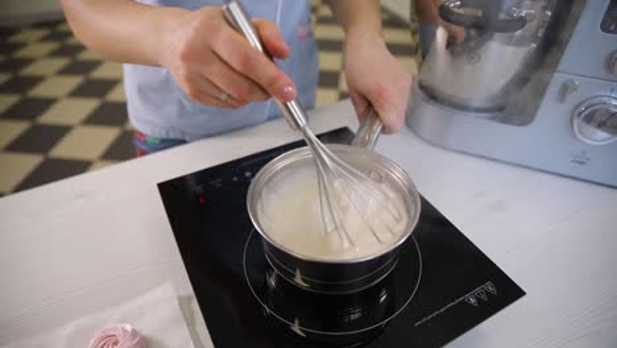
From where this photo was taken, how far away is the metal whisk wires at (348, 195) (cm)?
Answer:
49.3cm, roughly.
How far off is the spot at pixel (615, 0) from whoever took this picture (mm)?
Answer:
477mm from the camera.
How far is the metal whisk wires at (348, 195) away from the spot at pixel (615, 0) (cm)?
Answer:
Best guess: 30.1cm.
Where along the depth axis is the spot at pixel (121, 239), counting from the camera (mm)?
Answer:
That's 516mm.
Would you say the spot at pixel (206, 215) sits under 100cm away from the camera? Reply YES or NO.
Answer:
YES
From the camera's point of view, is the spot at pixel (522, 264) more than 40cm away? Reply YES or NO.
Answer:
YES
